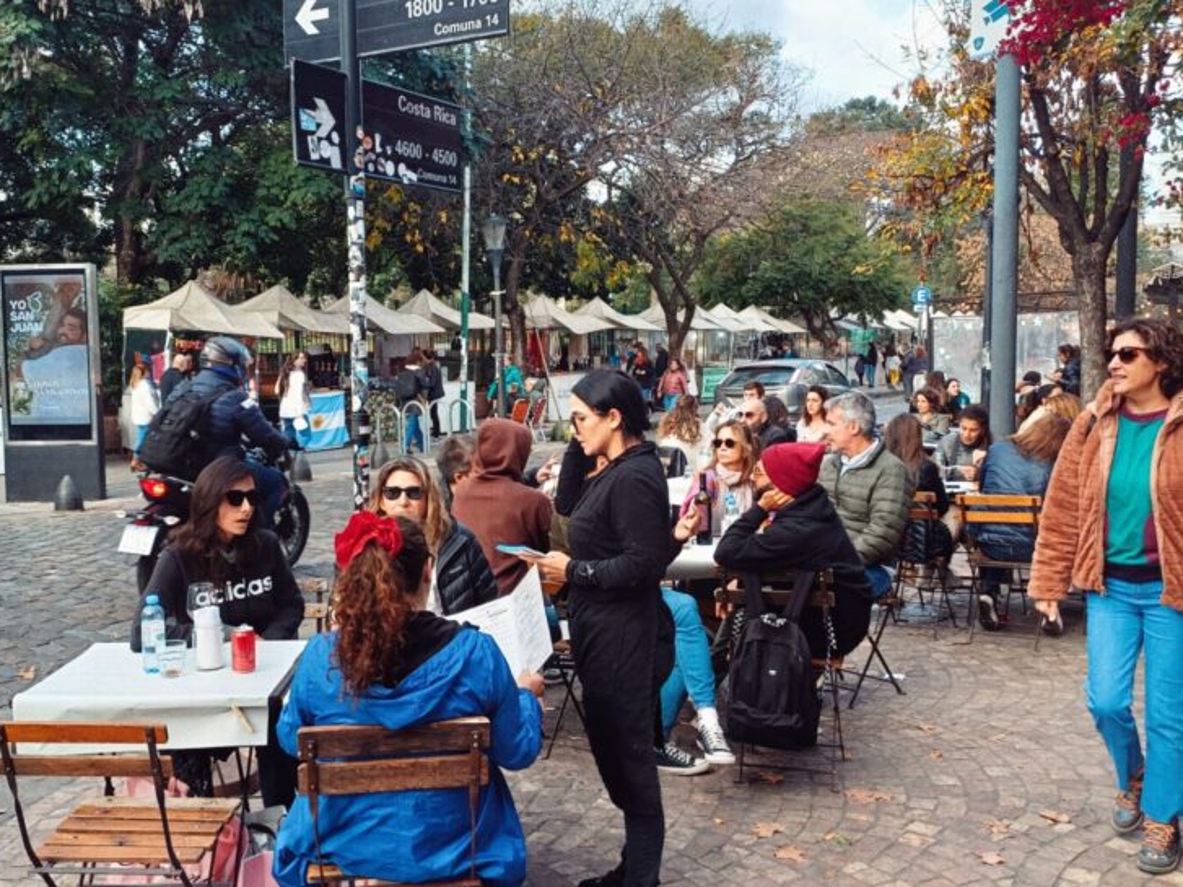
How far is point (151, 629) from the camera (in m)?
4.05
